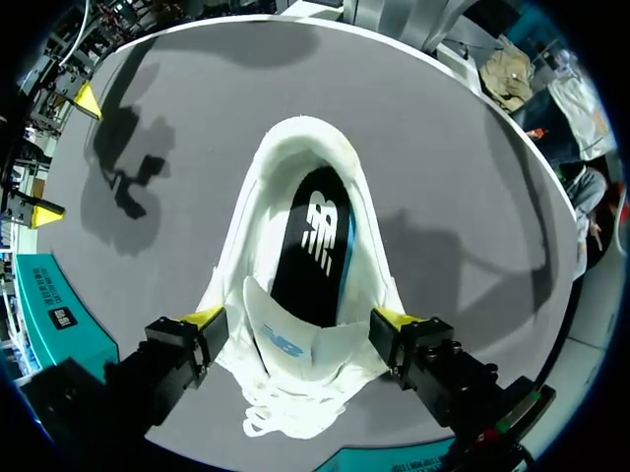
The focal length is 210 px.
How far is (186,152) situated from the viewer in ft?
0.67

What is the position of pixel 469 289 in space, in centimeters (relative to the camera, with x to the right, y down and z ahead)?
(20.0, 6.7, 19.6)

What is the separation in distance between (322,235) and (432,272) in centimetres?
14.0

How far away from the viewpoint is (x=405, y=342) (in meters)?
0.07

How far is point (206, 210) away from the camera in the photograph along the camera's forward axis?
0.20 metres

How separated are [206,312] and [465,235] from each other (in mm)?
264

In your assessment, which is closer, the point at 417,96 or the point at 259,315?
the point at 259,315

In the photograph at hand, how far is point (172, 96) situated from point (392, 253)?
0.36 m

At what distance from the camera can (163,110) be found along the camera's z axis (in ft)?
0.68

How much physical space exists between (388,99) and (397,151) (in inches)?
2.98

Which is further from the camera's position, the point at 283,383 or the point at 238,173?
the point at 238,173

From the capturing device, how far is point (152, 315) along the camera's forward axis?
198 mm

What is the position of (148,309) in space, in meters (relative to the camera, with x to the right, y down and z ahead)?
(-0.207, 0.096, 0.198)

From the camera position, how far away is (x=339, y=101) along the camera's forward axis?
0.668 feet

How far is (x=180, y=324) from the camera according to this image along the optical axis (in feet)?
0.21

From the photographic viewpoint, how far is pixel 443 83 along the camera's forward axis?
0.675 ft

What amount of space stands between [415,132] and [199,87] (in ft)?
0.96

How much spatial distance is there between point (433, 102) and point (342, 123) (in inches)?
5.80

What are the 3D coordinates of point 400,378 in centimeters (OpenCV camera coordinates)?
(3.8, 5.9, 6.6)

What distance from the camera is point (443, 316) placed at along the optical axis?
7.72 inches

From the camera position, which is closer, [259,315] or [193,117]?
[259,315]
